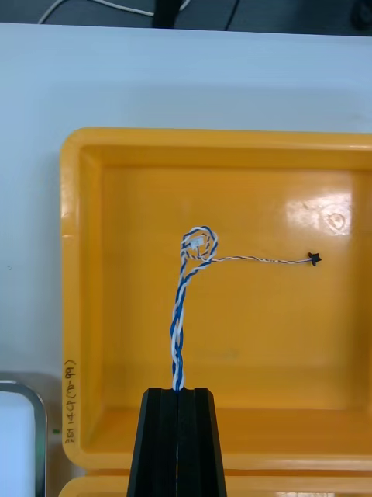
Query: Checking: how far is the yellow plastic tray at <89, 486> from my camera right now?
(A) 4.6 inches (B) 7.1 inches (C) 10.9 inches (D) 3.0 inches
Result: C
